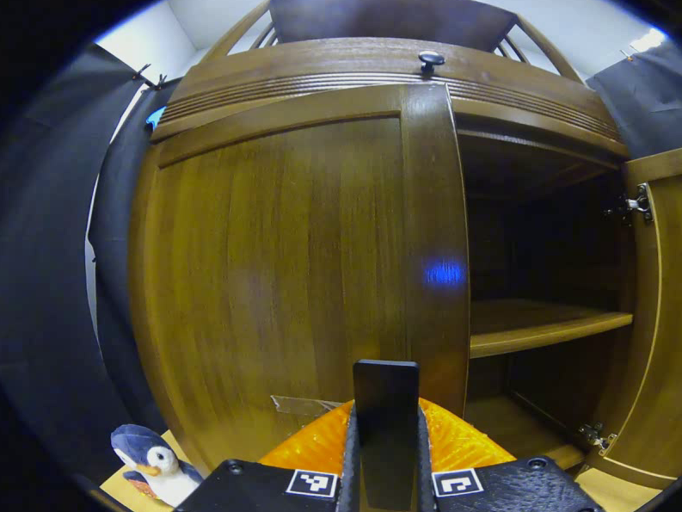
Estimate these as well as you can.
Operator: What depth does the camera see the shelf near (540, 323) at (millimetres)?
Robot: 217 mm.
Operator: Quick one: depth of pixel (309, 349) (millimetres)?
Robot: 160 mm.
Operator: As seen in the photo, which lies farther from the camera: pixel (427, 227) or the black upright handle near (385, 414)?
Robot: Pixel (427, 227).
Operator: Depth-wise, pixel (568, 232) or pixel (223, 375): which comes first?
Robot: Pixel (223, 375).
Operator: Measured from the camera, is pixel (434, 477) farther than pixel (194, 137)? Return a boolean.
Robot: False
